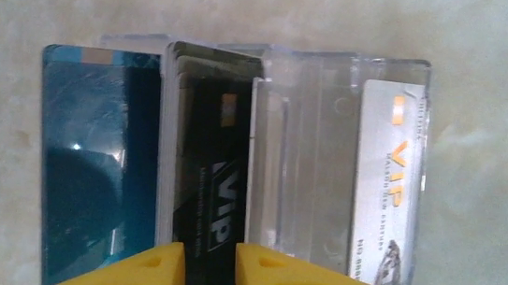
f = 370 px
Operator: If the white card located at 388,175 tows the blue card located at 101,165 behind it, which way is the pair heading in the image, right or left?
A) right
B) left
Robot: A)
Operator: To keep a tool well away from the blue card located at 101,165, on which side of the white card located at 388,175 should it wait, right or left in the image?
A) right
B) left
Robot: A)
